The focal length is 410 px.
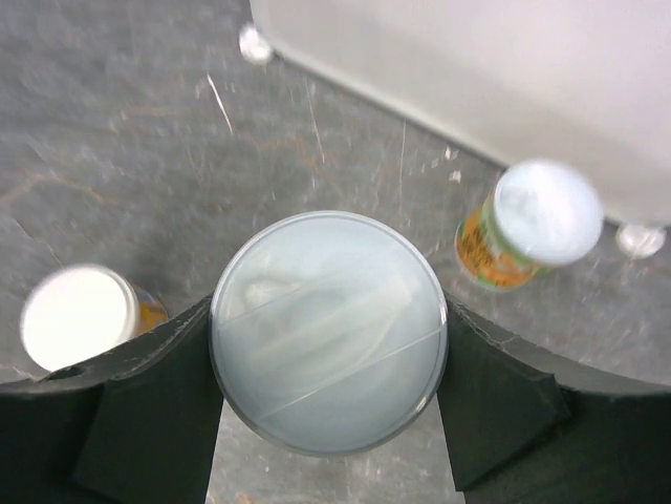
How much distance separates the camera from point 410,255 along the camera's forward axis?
0.125 metres

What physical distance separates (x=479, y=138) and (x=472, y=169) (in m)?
0.030

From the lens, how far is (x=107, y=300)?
0.249 meters

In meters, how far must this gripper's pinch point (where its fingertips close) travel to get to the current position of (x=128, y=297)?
0.163

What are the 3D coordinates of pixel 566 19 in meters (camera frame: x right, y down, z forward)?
(0.136, -0.137, 0.238)

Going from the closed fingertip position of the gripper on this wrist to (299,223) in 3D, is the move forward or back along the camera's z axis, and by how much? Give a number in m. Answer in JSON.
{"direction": "back", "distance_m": 0.022}

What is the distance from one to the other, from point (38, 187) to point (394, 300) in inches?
14.25

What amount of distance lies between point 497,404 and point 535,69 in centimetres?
26.8

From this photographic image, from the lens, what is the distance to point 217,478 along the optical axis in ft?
0.942

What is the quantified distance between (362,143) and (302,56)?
0.329ft

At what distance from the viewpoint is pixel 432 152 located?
1.249ft

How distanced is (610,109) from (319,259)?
0.261 m

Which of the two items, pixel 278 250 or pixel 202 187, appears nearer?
pixel 278 250

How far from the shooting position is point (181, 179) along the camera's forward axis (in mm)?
358

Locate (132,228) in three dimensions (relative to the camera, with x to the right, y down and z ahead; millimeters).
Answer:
(-170, -21, 341)

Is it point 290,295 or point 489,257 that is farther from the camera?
point 489,257

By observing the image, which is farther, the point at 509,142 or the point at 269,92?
the point at 269,92

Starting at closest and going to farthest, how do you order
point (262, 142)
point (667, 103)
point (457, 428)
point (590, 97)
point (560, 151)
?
1. point (457, 428)
2. point (667, 103)
3. point (590, 97)
4. point (560, 151)
5. point (262, 142)

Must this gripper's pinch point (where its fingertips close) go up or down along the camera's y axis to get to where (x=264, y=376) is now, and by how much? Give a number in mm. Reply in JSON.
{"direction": "down", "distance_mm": 18}

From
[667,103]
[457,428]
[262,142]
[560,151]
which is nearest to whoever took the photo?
[457,428]

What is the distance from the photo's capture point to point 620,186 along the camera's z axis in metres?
0.323

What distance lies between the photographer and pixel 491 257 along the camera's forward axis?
299 mm

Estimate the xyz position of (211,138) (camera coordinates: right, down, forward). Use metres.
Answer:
(-0.113, -0.105, 0.372)

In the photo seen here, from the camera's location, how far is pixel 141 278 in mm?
328

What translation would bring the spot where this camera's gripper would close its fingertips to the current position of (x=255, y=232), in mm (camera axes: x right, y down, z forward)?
(-66, -34, 196)

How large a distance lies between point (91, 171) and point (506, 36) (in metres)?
0.345

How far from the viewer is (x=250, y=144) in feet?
1.221
